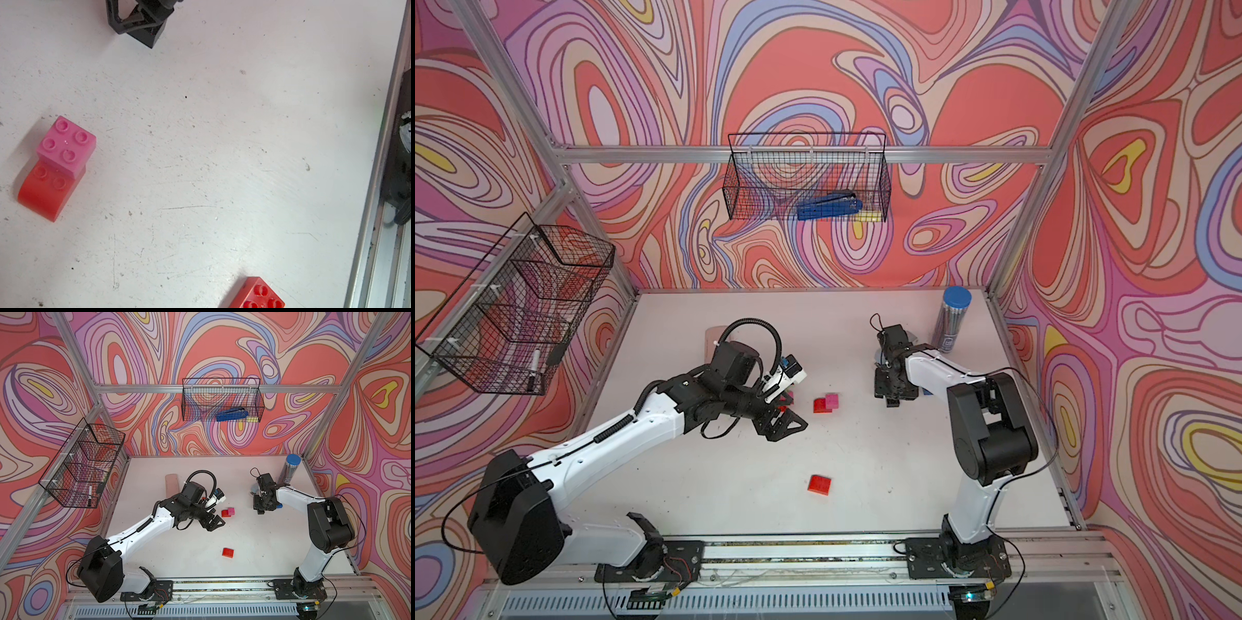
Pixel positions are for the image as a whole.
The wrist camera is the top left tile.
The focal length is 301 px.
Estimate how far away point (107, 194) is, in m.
0.26
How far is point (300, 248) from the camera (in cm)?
29.5
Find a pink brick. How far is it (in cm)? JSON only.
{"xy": [65, 143], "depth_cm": 22.1}
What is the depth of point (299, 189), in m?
0.31
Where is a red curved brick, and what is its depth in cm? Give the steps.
Position in the image: (44, 197)
Endpoints: (31, 172), (69, 197)
Size in the image = √((69 - 31)² + (197 - 172)²) = 45 px
Physical size ≈ 3.3 cm
Depth = focal length · physical size / size in the image = 301 · 3.3 / 45 = 22.1 cm
